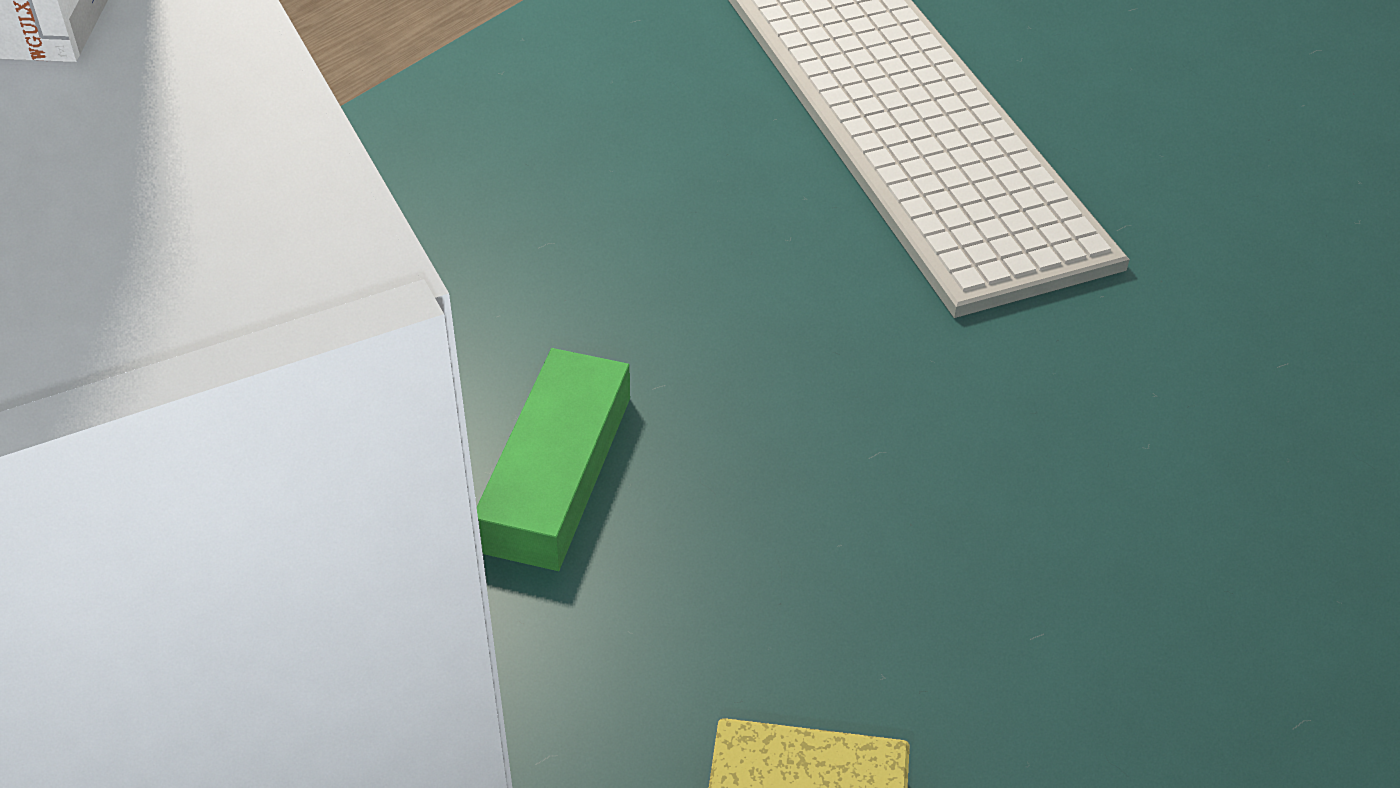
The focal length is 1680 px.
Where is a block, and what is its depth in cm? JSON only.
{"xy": [553, 459], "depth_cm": 96.3}
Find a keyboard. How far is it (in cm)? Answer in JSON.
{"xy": [933, 151], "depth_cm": 118.6}
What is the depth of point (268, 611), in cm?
40.8
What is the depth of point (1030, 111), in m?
1.247
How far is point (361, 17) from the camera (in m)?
2.516
